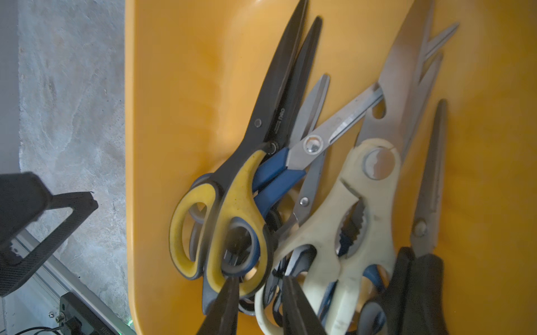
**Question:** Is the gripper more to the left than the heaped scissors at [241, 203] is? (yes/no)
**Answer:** no

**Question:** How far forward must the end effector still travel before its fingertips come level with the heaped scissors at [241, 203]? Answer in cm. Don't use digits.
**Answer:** three centimetres

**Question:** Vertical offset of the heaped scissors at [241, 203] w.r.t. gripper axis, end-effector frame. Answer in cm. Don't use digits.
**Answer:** up three centimetres

